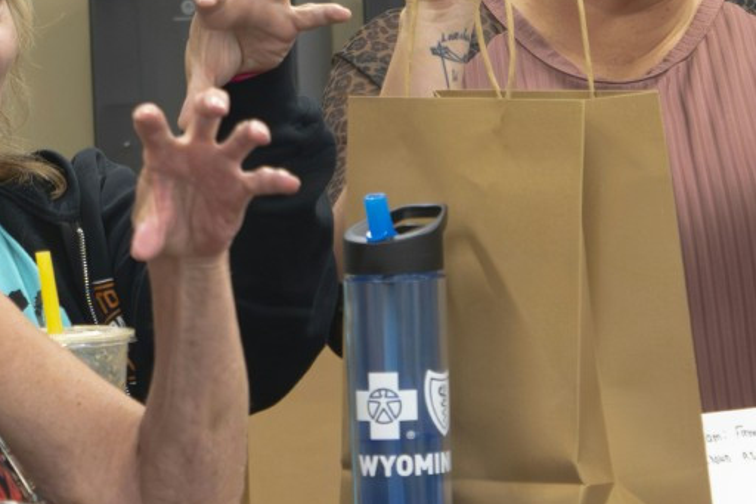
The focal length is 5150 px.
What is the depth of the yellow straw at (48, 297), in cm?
370.0
